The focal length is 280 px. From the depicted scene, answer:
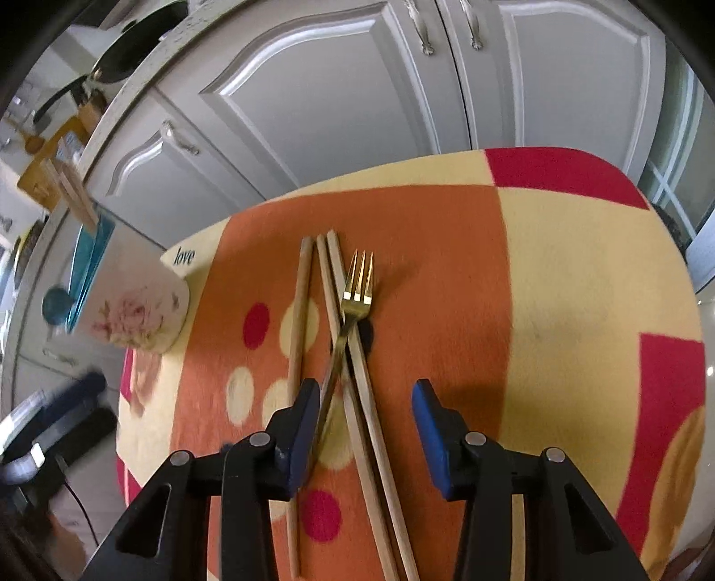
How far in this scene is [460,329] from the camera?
0.456 ft

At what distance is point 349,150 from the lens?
0.435m

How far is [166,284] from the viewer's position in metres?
0.220

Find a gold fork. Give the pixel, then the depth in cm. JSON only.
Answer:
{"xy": [358, 285], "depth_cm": 16.4}

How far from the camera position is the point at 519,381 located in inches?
4.64

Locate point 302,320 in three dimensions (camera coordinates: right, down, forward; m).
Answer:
(-0.038, 0.002, 0.178)

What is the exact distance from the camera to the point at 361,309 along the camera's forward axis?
0.159m

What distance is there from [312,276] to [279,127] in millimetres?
370

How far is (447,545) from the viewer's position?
0.099 meters

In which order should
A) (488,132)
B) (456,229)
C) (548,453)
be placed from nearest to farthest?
(548,453) < (456,229) < (488,132)

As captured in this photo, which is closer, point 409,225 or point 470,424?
point 470,424

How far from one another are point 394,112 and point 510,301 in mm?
391

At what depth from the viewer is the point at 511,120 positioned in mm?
326

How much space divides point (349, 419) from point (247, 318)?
0.115m

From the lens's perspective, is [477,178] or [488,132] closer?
[477,178]

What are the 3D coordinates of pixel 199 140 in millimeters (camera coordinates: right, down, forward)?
(-307, -336, 378)

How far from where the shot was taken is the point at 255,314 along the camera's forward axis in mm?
200

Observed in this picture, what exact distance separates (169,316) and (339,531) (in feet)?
0.775
